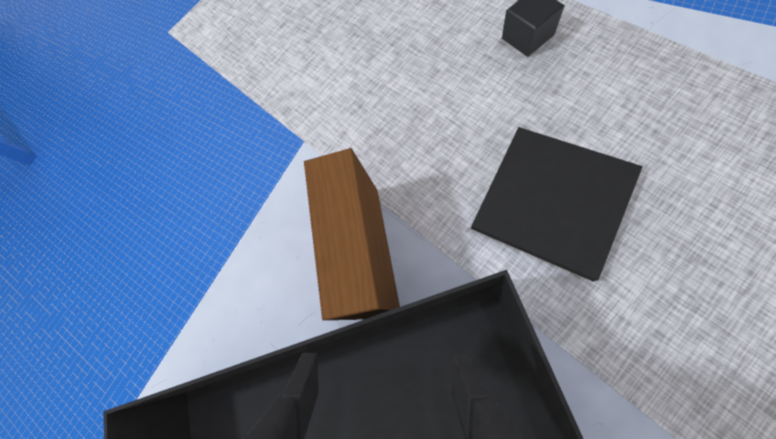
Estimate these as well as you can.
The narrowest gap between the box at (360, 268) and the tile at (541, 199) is 0.066 m.
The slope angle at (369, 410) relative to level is 0 degrees.
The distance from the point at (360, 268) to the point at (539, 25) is 0.236 m.
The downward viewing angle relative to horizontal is 70 degrees.
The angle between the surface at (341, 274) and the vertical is 90 degrees.
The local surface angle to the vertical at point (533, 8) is 90 degrees.
